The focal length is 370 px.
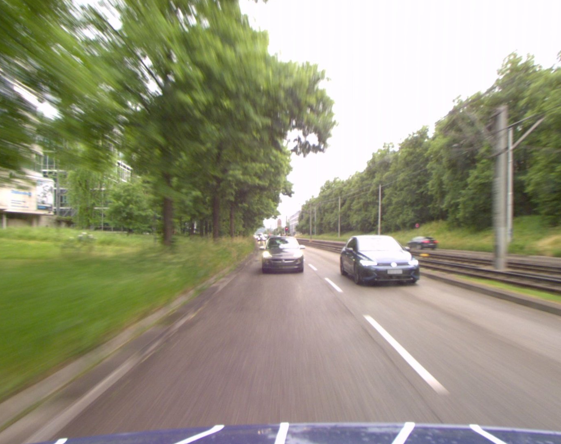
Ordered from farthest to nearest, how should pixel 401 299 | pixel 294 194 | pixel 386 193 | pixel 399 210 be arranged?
1. pixel 386 193
2. pixel 399 210
3. pixel 294 194
4. pixel 401 299

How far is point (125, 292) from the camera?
6260 mm

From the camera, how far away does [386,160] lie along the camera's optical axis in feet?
236

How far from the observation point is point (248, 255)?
83.9 feet

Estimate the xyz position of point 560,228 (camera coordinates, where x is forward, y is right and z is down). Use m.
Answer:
(29.38, 22.47, 0.57)

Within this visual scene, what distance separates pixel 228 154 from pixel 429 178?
170 feet

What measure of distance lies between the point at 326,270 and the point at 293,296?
6.50m

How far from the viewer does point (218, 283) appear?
11696mm

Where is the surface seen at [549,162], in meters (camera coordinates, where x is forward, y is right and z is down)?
(30.17, 21.96, -4.82)

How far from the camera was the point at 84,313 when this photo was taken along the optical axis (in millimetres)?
4870

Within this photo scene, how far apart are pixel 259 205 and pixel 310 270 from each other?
22955mm

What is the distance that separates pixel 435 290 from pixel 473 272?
640 cm

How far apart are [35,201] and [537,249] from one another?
53263 millimetres

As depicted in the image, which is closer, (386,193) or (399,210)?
(399,210)

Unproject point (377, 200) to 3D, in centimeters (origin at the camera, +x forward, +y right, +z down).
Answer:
(7189, 1887, -402)

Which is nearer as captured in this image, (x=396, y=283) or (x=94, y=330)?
(x=94, y=330)

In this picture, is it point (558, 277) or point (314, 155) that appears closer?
point (314, 155)

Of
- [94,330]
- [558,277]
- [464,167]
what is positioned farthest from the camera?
[464,167]

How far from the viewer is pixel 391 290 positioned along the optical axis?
1051 cm

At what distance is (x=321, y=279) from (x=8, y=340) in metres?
10.6

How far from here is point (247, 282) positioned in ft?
43.4

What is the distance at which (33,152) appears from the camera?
5418mm

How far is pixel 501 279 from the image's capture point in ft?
43.5
